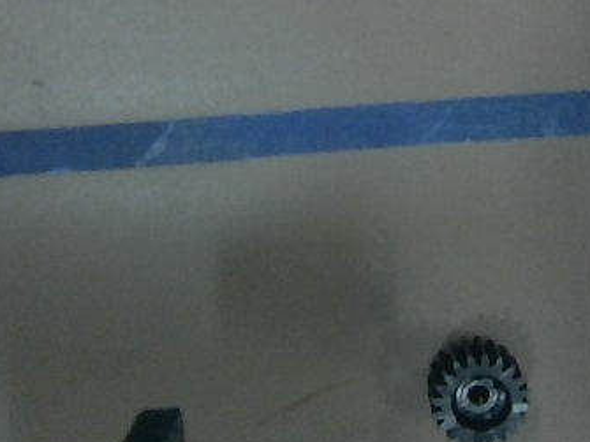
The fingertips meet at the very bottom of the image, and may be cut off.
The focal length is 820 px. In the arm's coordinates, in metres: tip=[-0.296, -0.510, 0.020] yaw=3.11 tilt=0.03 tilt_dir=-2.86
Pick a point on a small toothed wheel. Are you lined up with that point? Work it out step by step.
Small toothed wheel: pixel (478, 390)
Going straight down, the gripper lands at: (415, 366)
Offset right in the picture ≈ 0.013 m
Offset up in the picture ≈ -0.005 m
Picture right, in the arm's axes = (cos(yaw), sin(yaw)) = (cos(3.11), sin(3.11)) = (-1.000, 0.032)
Picture up, in the arm's axes = (-sin(yaw), cos(yaw)) = (-0.032, -1.000)
Move = offset right · picture right + offset up · picture up = 0.013 · (-1.000, 0.032) + (-0.005) · (-0.032, -1.000) = (-0.013, 0.005) m
Target = tip + move = (-0.296, -0.510) + (-0.013, 0.005) = (-0.309, -0.505) m
Distance to move = √((-0.013)² + 0.005²) = 0.014 m
Lined up (within 0.02 m)? 0.014 < 0.02, so yes
